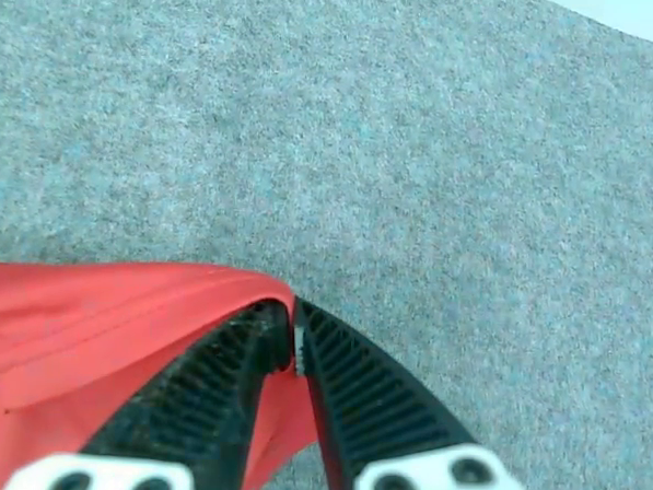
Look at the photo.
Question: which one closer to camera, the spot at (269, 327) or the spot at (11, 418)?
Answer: The spot at (269, 327)

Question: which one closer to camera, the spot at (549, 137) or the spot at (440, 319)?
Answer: The spot at (440, 319)

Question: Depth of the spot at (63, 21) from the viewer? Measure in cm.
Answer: 23.0 centimetres

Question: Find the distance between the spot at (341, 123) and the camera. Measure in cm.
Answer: 26.6 centimetres

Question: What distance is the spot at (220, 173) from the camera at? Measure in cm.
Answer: 23.7 centimetres

